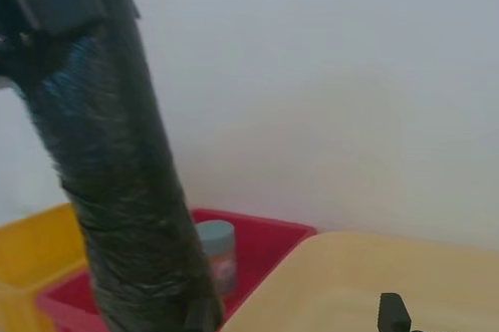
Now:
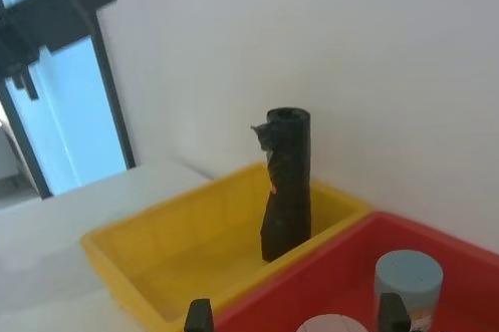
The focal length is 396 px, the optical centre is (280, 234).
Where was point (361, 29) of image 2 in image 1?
[160, 79]
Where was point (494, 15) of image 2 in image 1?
[235, 66]
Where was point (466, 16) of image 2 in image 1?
[220, 67]
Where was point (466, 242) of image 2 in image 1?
[254, 216]
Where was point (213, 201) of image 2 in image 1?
[55, 222]
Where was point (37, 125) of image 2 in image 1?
out of view
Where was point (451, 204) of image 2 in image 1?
[240, 192]
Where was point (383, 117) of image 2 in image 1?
[185, 139]
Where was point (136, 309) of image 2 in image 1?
out of view
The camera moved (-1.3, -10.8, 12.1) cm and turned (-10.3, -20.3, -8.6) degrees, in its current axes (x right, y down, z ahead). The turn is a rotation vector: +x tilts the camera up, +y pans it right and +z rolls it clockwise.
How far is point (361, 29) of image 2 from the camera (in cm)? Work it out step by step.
Match in image 1: (160, 79)
Lens distortion: small
Corrected for the turn = (160, 79) rotated by (10.3, 20.3, 8.6) degrees = (331, -10)
Parallax in y = -10 - 29 = -39 px
Pixels from centre = -10 - 234 = -244 px
Depth = (focal length * move down - pixels from centre * move ahead) / parallax = (396 * (-10.8) - (-244) * 12.1) / (-39) = (-4276.8 - (-2952.4)) / (-39) = -1324.4 / (-39) = 34.0 cm
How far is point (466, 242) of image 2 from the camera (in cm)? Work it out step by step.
Match in image 1: (254, 216)
Lens distortion: small
Corrected for the turn = (254, 216) rotated by (10.3, 20.3, 8.6) degrees = (408, 148)
Parallax in y = 148 - 242 = -94 px
Pixels from centre = 148 - 234 = -86 px
Depth = (focal length * move down - pixels from centre * move ahead) / parallax = (396 * (-10.8) - (-86) * 12.1) / (-94) = (-4276.8 - (-1040.6)) / (-94) = -3236.2 / (-94) = 34.4 cm
